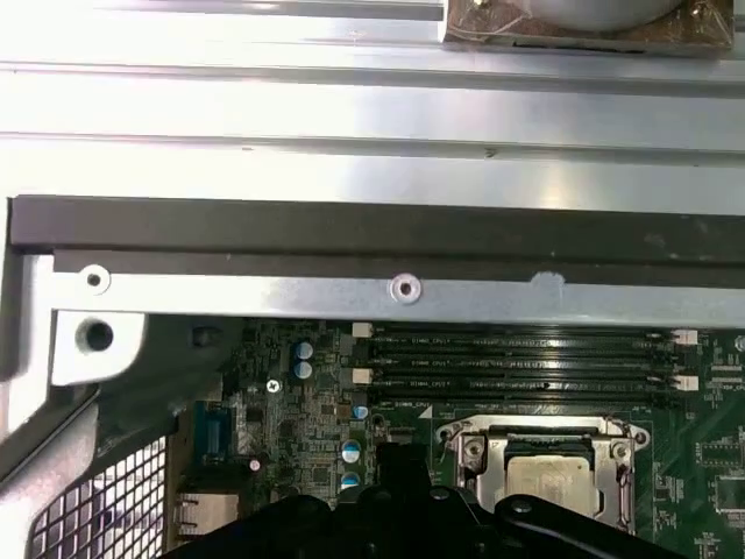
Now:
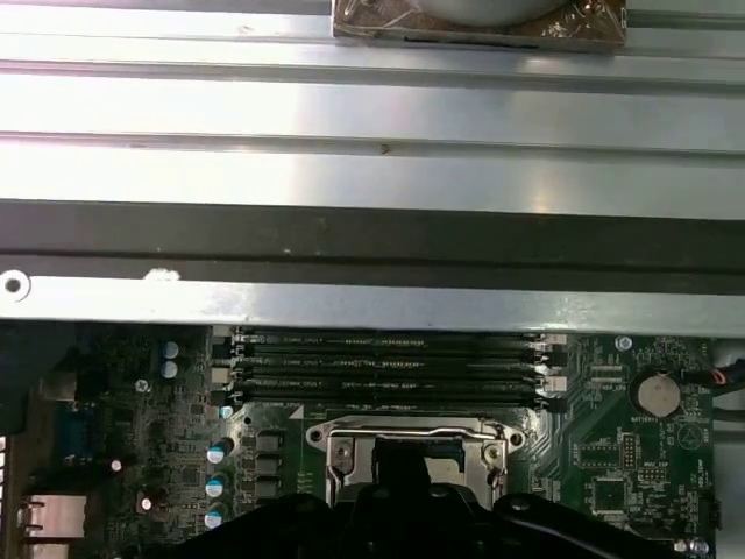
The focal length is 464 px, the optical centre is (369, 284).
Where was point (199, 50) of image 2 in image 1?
[311, 54]
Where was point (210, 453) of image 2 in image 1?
[345, 453]
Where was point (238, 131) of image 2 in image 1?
[350, 134]
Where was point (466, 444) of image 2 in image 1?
[595, 442]
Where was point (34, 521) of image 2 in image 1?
[189, 518]
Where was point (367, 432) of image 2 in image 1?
[495, 431]
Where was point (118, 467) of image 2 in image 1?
[256, 467]
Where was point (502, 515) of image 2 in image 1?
on the gripper
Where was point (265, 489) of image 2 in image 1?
hidden
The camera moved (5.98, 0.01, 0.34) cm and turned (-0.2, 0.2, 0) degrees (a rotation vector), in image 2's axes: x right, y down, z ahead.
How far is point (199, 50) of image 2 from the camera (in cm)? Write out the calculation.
Same point in image 1: (311, 54)
Lens distortion: small
Corrected for the turn = (311, 54) rotated by (0.2, -0.2, 0) degrees = (309, 52)
Shift in x = 309 - 199 = 110 px
Pixels from centre = 309 - 369 = -60 px
Depth = (focal length × move right - pixels from centre × move ahead) / shift = (464 × 5.98 - (-60) × 0.34) / 110 = (2774.72 - (-20.4)) / 110 = 2795.12 / 110 = 25.4 cm
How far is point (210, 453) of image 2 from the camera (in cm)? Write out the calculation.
Same point in image 1: (345, 453)
Lens distortion: small
Corrected for the turn = (345, 453) rotated by (0.2, -0.2, 0) degrees = (343, 451)
Shift in x = 343 - 210 = 133 px
Pixels from centre = 343 - 369 = -26 px
Depth = (focal length × move right - pixels from centre × move ahead) / shift = (464 × 5.98 - (-26) × 0.34) / 133 = (2774.72 - (-8.84)) / 133 = 2783.56 / 133 = 20.9 cm
